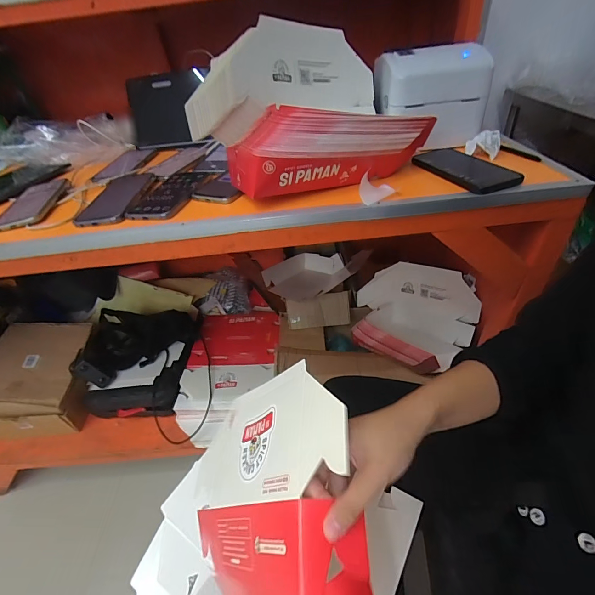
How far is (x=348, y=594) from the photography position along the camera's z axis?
10.01 inches

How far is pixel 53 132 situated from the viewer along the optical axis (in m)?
0.81

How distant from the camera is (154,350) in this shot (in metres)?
1.06

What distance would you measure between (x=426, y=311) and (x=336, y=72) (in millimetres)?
616

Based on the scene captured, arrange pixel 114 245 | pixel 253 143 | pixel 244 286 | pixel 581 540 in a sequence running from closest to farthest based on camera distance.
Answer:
pixel 581 540 < pixel 253 143 < pixel 114 245 < pixel 244 286

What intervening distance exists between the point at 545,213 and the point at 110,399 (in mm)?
1109

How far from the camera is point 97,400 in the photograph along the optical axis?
966mm

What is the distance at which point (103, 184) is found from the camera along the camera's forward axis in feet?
2.09

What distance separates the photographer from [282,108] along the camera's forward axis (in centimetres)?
44.2

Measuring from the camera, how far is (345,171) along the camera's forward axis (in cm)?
48.1

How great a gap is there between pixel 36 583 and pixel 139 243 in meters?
1.05

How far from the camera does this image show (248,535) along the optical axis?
12.57 inches

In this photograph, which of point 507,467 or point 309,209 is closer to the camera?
point 507,467

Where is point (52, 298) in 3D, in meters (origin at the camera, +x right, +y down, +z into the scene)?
(-0.843, -0.002, 1.142)

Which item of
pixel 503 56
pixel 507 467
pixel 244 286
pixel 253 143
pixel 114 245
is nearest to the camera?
pixel 507 467

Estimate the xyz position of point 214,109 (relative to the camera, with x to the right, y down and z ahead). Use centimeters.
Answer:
(-12.2, -28.0, 47.0)

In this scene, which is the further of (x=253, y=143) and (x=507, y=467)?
(x=253, y=143)

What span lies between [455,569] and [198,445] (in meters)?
0.67

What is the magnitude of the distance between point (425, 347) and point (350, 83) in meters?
0.65

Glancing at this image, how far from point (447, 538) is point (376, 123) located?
23.57 inches

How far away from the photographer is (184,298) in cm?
122.1

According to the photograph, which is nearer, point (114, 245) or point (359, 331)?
point (114, 245)

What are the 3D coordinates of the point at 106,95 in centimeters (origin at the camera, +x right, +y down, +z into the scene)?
(-53.0, -56.2, 88.4)
